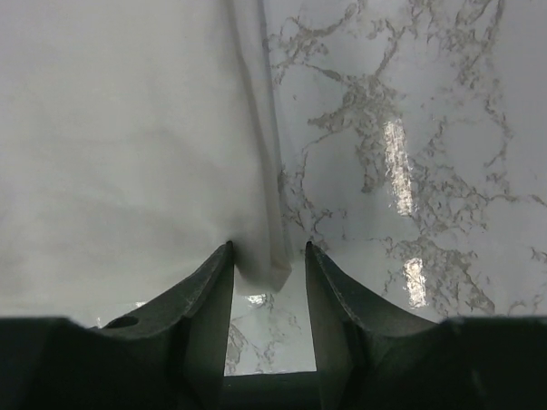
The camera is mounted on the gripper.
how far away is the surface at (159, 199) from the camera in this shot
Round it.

I'd say 6 inches.

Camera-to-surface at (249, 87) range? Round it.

It's 5 inches away.

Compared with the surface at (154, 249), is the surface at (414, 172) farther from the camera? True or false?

false

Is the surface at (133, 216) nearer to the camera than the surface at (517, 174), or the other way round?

The surface at (517, 174), by the look of it.

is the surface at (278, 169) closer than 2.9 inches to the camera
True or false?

false

